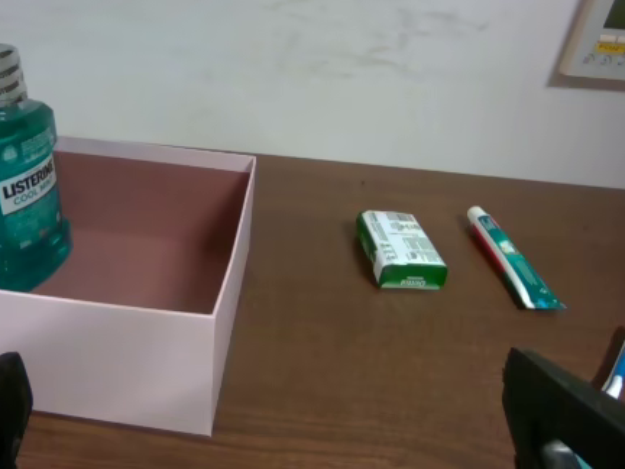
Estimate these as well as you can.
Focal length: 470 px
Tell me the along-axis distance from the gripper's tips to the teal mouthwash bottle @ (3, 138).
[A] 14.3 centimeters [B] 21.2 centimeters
[B]
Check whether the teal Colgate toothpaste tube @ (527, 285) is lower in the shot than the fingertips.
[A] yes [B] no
[B]
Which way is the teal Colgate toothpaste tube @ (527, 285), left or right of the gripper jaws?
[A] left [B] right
[B]
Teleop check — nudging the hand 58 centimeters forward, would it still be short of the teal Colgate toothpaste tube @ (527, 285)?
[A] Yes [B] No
[B]
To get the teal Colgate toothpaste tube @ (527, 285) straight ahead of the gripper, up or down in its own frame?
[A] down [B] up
[A]
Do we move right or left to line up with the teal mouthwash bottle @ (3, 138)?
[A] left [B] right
[A]
